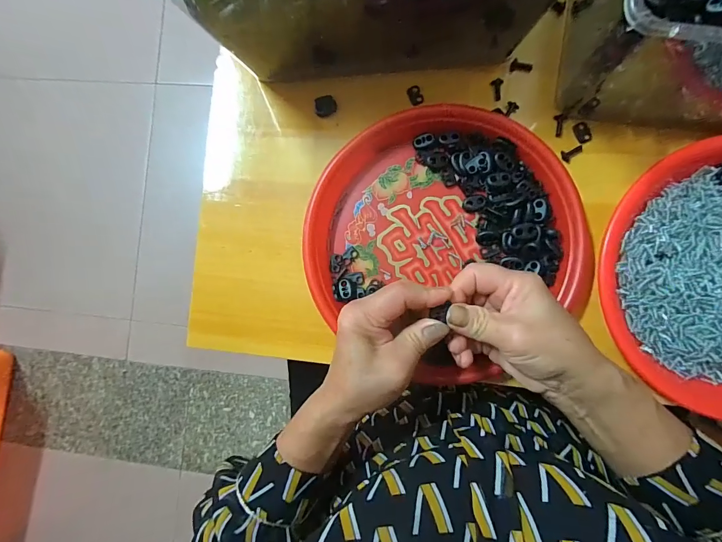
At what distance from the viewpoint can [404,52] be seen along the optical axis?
34.8 cm

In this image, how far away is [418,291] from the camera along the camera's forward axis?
0.834 ft

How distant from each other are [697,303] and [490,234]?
16.8 centimetres

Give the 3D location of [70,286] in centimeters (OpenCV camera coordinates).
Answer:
(-92.5, 5.0, 115.5)

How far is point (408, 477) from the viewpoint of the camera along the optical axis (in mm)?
216

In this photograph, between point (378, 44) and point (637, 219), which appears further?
point (378, 44)

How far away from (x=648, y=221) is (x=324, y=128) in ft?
0.984

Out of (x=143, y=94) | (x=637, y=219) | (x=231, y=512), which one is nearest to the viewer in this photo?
(x=231, y=512)

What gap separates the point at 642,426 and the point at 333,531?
21.0 centimetres

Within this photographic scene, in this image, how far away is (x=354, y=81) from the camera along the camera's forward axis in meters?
0.354

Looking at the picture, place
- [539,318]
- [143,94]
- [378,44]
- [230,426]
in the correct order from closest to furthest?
1. [539,318]
2. [378,44]
3. [230,426]
4. [143,94]

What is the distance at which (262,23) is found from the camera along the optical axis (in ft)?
0.891

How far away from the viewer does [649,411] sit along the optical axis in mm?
241

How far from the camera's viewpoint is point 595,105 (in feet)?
1.067

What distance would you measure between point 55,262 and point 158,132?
1.828 feet

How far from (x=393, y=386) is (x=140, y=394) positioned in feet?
3.026

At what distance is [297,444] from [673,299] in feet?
1.048

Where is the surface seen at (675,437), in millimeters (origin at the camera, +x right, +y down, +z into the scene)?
(210, 111, 242)

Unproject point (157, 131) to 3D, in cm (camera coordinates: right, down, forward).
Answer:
(-54.3, -37.1, 96.8)

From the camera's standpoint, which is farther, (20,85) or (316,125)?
(20,85)

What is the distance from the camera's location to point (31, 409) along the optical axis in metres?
0.937

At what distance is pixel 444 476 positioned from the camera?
21.4 centimetres

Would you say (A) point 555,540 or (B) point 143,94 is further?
(B) point 143,94
